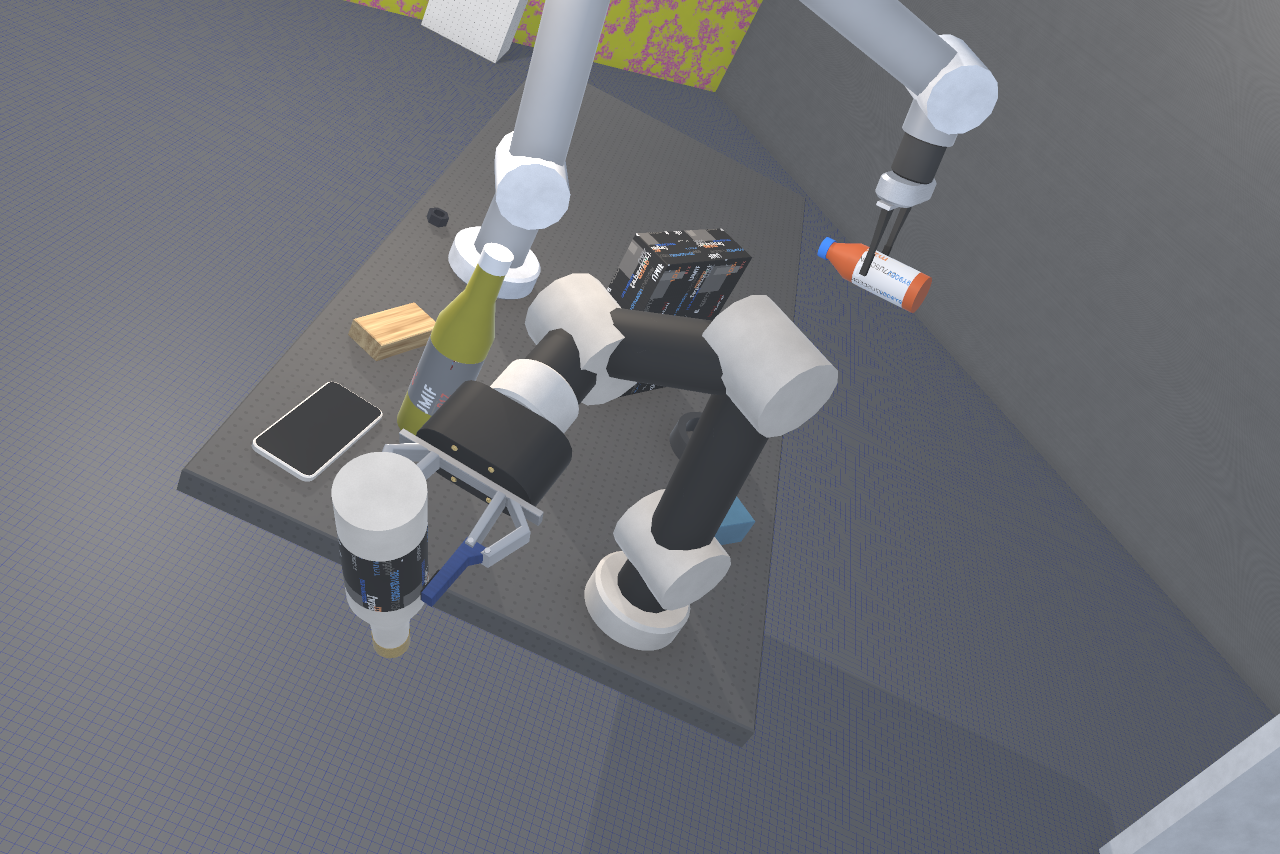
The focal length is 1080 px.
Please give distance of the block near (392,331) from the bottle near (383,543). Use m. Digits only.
0.57
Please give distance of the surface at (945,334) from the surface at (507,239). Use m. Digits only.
2.78
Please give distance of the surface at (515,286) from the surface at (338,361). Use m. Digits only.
0.30
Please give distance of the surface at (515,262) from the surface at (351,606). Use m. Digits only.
0.71
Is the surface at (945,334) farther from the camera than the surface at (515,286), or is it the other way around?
surface at (945,334)
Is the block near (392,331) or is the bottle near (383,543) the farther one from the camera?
block
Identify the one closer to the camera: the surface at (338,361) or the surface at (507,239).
surface at (338,361)
